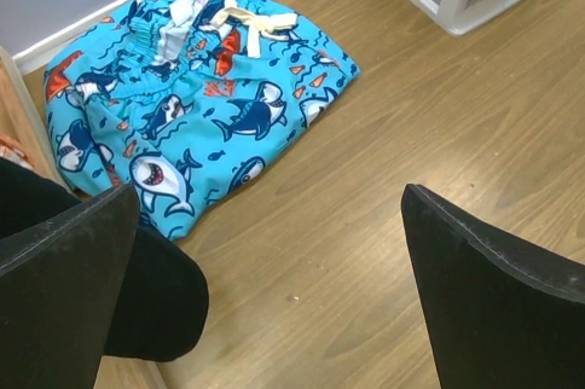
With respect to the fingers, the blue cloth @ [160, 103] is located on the left.
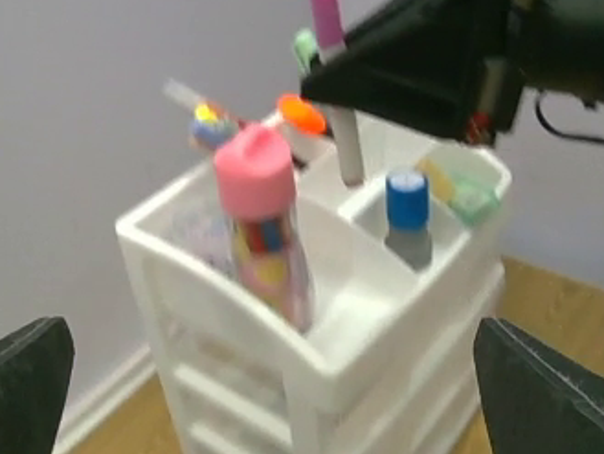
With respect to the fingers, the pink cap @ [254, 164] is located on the left.
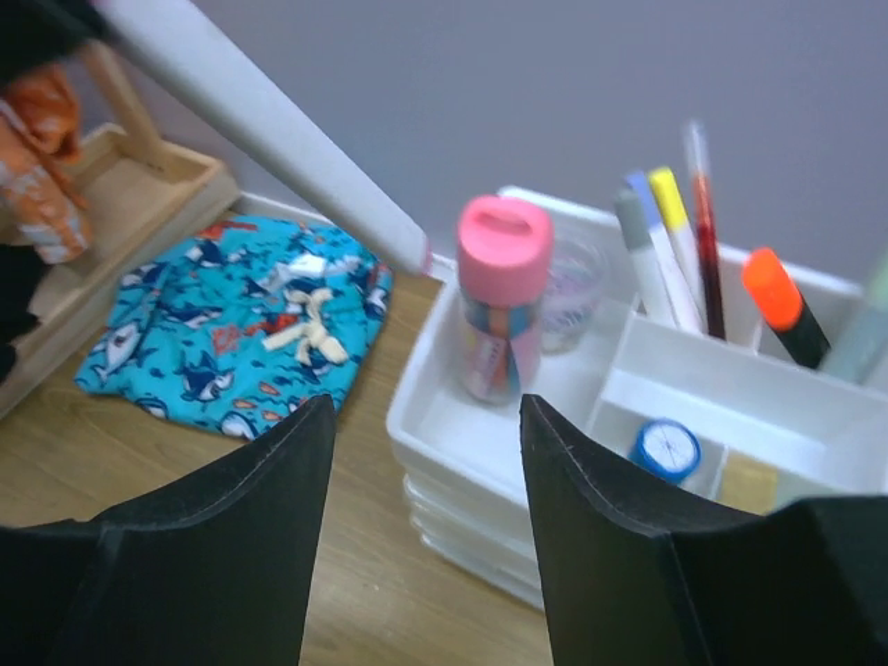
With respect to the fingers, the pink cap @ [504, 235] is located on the right.
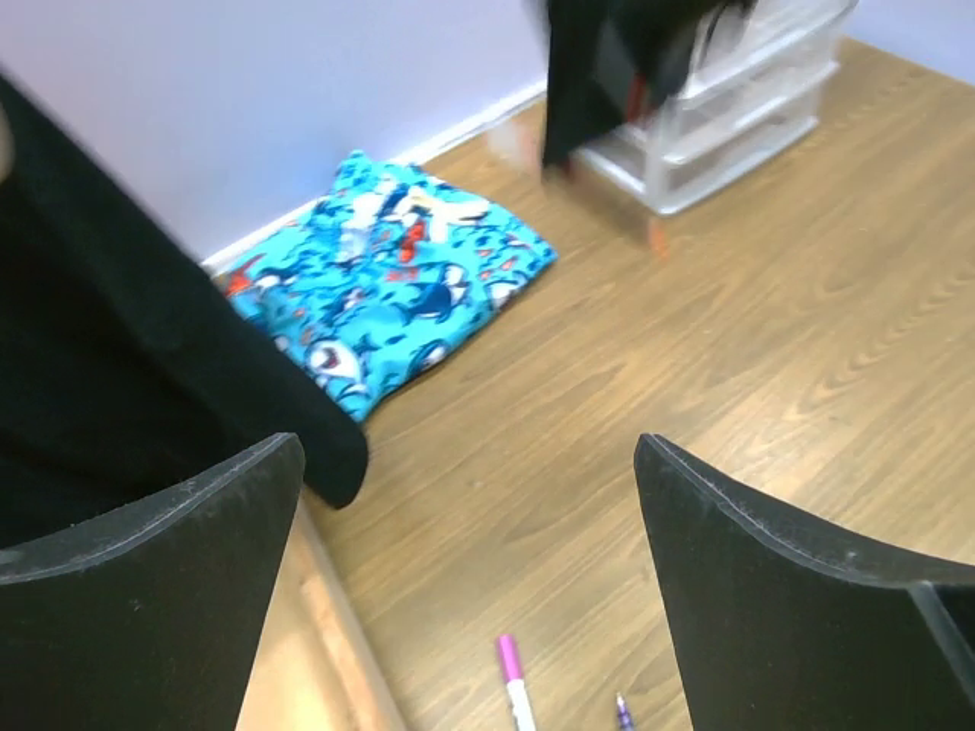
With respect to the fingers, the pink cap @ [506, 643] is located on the right.
